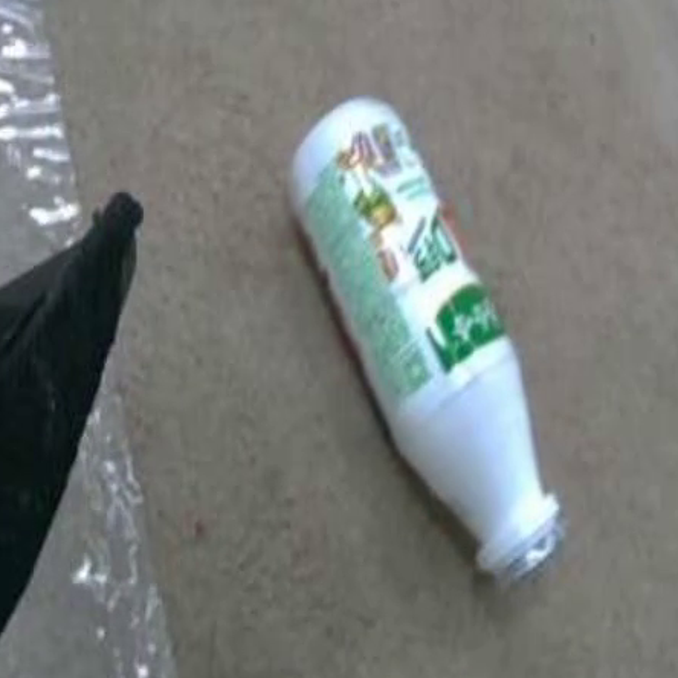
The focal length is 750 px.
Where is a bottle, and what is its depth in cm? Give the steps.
Pixel: (417, 315)
Endpoints: (363, 369), (496, 311)
Apparent size = √((496 − 363)² + (369 − 311)²) = 145 px
Physical size ≈ 5.2 cm
Distance = focal length × physical size / apparent size = 750 × 5.2 / 145 = 26.9 cm
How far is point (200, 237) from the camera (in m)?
0.294
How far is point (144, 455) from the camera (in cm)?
25.2
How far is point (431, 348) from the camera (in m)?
0.265
